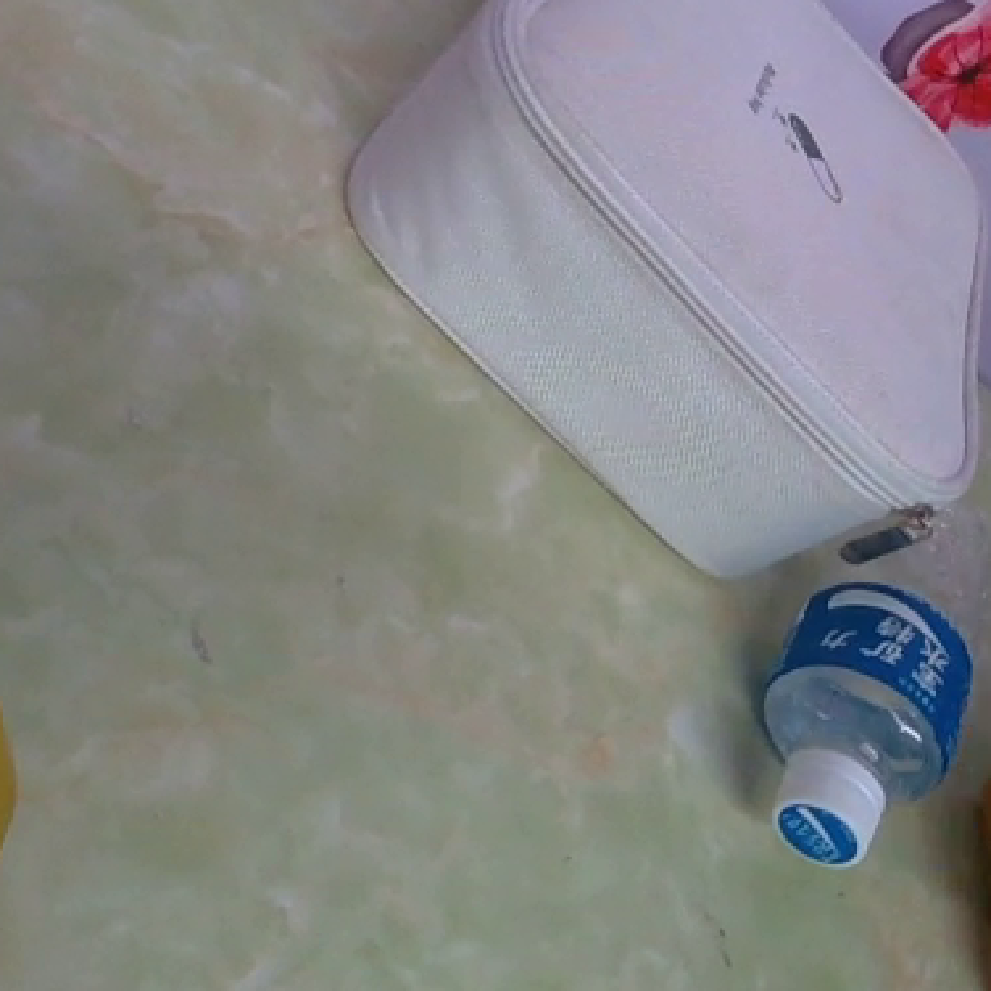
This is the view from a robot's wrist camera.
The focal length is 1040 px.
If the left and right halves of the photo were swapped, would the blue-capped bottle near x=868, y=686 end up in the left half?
yes
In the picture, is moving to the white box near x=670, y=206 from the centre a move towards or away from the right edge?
towards
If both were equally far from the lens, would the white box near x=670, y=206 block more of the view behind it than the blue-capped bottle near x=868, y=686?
yes
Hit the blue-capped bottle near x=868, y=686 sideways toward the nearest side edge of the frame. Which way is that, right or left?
right
